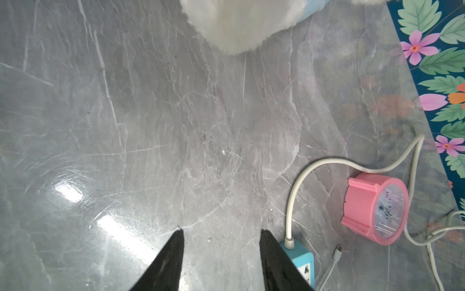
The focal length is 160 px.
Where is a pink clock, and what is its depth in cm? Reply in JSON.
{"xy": [376, 195], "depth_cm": 24.6}
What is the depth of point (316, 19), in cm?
24.5
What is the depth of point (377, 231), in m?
0.256
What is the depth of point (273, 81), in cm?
22.3
